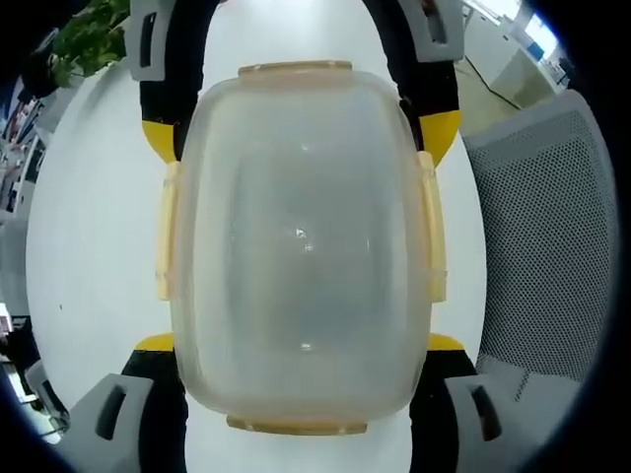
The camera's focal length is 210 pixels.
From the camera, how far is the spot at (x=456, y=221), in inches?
5.6 inches
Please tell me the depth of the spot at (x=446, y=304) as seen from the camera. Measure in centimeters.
13.4 centimeters
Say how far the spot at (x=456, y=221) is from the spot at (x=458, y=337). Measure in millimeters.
100 millimeters
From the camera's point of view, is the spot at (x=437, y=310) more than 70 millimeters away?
Yes
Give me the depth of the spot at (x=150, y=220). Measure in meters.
0.151 meters
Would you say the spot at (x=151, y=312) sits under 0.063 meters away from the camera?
No
